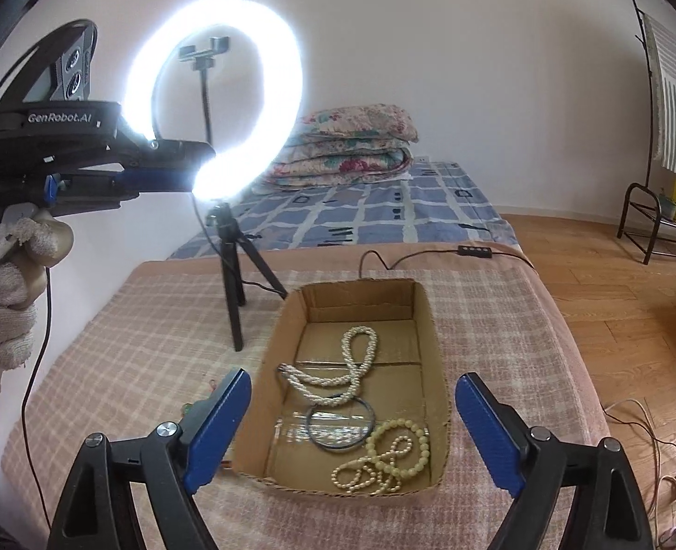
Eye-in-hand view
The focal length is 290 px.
Seen from the camera, which is farther off, the surface at 399,458 or the checked pink blanket near 129,340? Answer: the checked pink blanket near 129,340
Give the depth of the surface at 546,146 relative to the camera. Answer: about 120.0 cm
Is it the surface at 486,73 or the surface at 160,209 that's closer to the camera? Answer: the surface at 160,209
Tell me the distance between the checked pink blanket near 129,340 and the surface at 399,458. Answer: about 50.9 cm
